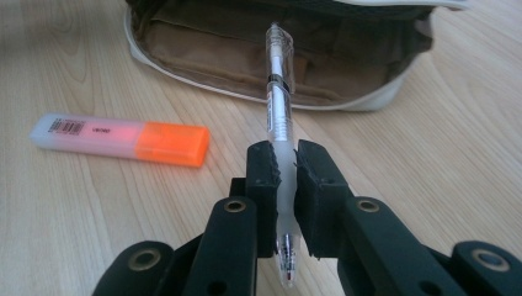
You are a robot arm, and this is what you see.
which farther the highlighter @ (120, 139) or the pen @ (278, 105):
the highlighter
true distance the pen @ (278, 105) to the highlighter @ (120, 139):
10.8 centimetres
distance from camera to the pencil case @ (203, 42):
20.7 centimetres
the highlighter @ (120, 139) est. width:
2.3 centimetres
